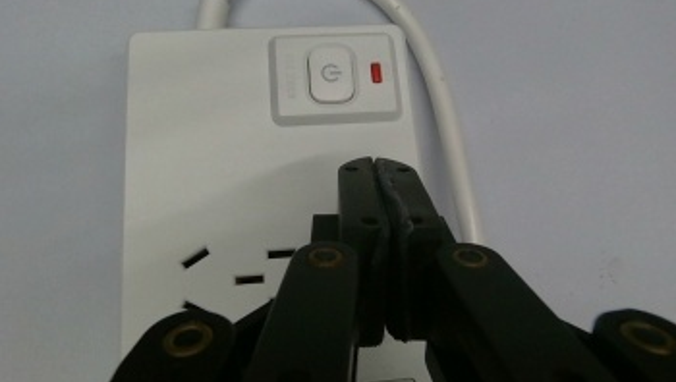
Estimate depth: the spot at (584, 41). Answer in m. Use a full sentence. The camera depth at the spot at (584, 41) is 0.166 meters.
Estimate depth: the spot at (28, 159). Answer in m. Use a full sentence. The camera depth at the spot at (28, 159) is 0.142 meters.
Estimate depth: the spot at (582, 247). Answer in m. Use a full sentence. The camera depth at the spot at (582, 247) is 0.147 meters.
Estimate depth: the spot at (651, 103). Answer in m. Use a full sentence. The camera depth at the spot at (651, 103) is 0.162 meters.
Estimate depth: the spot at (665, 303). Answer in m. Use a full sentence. The camera depth at the spot at (665, 303) is 0.145 meters.
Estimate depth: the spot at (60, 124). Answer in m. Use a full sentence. The camera depth at the spot at (60, 124) is 0.145 meters.
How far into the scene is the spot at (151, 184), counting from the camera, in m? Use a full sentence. Relative to the camera, the spot at (151, 184) sits at a depth of 0.119 meters.
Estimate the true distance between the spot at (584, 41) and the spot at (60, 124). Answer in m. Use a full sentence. The distance from the spot at (584, 41) to the spot at (60, 124) is 0.199 meters.
